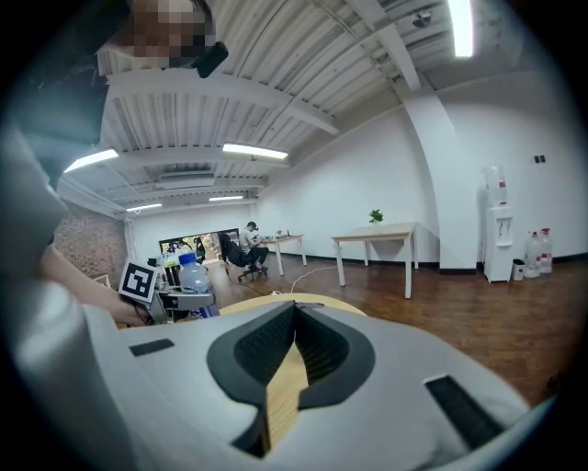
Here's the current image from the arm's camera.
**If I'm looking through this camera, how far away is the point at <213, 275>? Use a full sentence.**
The distance from the camera to the point at <213, 275> comes out to 12.2 ft.

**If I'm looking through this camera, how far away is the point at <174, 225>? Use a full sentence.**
The distance from the camera to the point at <174, 225> comes out to 14.2 ft.

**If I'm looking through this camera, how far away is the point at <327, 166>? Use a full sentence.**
The distance from the camera to the point at <327, 166> comes out to 9.5 ft.

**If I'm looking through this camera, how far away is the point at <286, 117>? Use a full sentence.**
The distance from the camera to the point at <286, 117> comes out to 7.0 ft.

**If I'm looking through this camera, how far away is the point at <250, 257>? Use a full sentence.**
The distance from the camera to the point at <250, 257> comes out to 9.7 ft.

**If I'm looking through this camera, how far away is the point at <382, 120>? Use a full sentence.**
The distance from the camera to the point at <382, 120> comes out to 5.7 ft.

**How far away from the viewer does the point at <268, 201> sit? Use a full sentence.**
Along the camera's viewing axis, the point at <268, 201> is 17.1 ft out.

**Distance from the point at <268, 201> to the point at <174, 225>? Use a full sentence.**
A straight line from the point at <174, 225> to the point at <268, 201> would be 12.3 ft long.

